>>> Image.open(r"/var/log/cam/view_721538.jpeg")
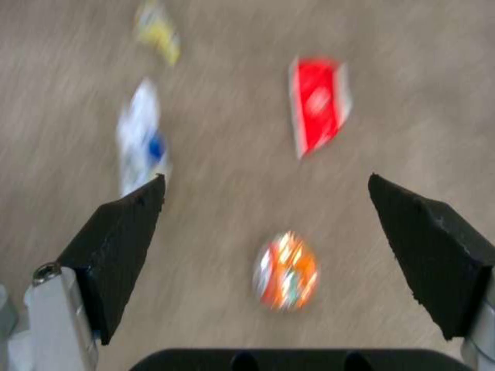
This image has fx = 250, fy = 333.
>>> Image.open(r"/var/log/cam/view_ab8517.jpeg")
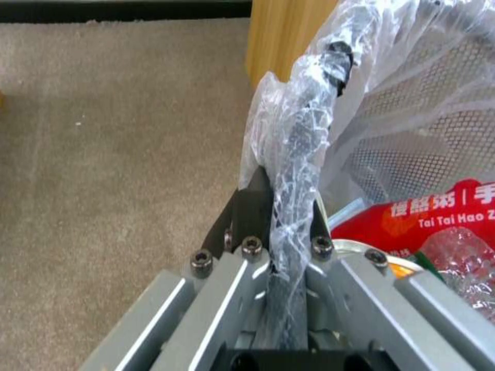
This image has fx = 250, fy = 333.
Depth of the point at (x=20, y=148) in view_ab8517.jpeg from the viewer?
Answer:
I'd say 53.4 cm.
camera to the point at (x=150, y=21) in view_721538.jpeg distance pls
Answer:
It's 49.8 cm away.
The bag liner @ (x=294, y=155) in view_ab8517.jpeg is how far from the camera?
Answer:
10.2 cm from the camera.
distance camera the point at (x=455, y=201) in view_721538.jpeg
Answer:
Depth: 60.4 cm.
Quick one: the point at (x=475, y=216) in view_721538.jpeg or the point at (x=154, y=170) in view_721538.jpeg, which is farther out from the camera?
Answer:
The point at (x=475, y=216) in view_721538.jpeg is the farther one.
